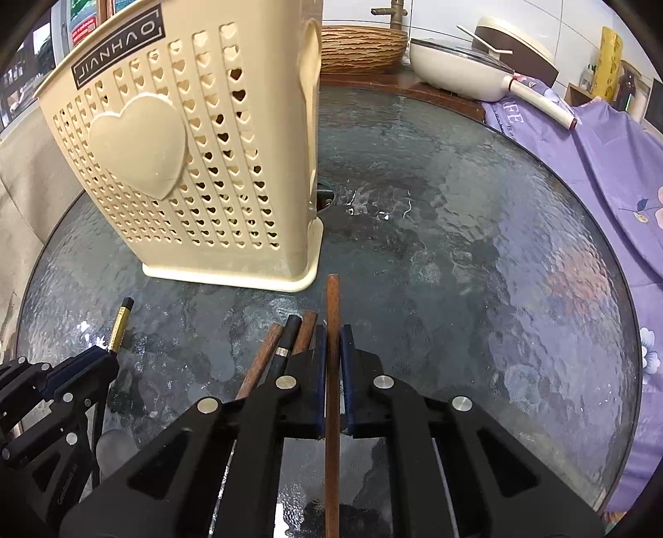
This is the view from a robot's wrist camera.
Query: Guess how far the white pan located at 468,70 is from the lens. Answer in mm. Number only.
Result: 371
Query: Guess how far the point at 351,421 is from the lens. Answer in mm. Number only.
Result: 64
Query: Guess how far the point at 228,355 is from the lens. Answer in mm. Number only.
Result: 125
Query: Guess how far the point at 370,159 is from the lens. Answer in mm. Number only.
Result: 241
